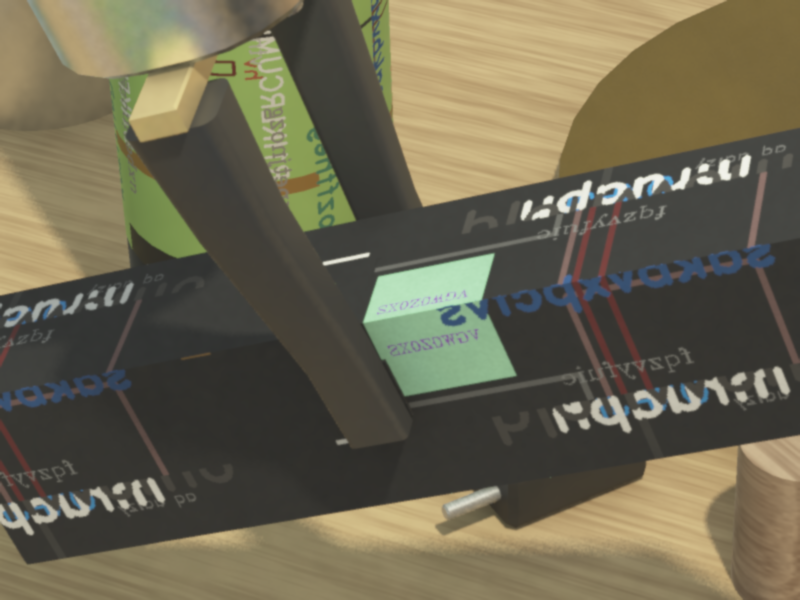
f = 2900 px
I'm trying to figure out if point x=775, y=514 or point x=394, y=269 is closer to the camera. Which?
The nearer one is point x=394, y=269.
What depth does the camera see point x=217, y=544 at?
766 millimetres from the camera.
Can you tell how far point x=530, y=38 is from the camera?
That's 952 millimetres.
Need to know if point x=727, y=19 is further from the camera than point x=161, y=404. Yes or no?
Yes.
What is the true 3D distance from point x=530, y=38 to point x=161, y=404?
Best guess: 370 millimetres.
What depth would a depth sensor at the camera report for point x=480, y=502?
It's about 759 millimetres away.
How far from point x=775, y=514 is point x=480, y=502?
~83 millimetres
